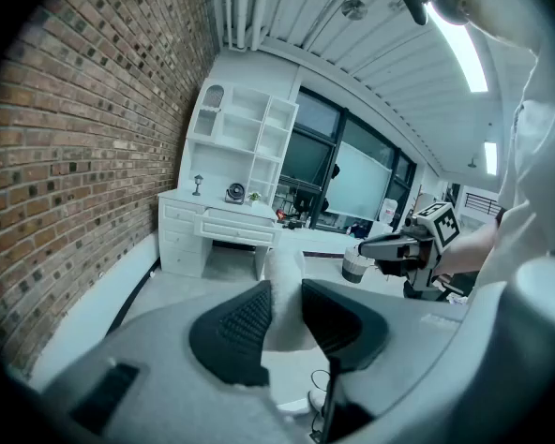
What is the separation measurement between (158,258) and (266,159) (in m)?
1.487

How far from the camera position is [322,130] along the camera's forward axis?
1.942 metres

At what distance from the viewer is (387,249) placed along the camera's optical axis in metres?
0.206

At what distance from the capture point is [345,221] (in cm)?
269.7

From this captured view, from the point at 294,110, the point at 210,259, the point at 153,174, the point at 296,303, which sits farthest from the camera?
the point at 210,259

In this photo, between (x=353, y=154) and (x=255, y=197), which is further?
(x=353, y=154)

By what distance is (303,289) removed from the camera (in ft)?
0.339

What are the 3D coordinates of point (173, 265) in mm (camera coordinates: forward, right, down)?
(1148, -970, 419)

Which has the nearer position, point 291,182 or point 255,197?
point 255,197

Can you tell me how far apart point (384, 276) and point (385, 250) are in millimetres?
2771

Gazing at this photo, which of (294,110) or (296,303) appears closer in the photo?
(296,303)

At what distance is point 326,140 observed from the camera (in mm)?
1938

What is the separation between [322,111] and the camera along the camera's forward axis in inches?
72.02

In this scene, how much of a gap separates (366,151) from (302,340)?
3.074 m

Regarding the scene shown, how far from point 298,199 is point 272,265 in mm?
2266

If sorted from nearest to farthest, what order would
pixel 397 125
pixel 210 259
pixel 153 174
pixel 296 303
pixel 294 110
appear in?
pixel 296 303, pixel 153 174, pixel 294 110, pixel 210 259, pixel 397 125

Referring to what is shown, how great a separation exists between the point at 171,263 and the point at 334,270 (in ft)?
6.965

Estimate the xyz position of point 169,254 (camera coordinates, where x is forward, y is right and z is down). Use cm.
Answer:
(110.1, -97.6, 30.2)

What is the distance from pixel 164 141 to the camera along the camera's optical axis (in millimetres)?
934

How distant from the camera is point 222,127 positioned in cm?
126.3

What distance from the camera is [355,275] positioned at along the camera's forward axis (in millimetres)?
1811

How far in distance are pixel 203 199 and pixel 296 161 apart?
1.484 m

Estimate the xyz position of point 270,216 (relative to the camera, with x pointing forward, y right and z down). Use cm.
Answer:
(119.8, -6.0, -4.4)
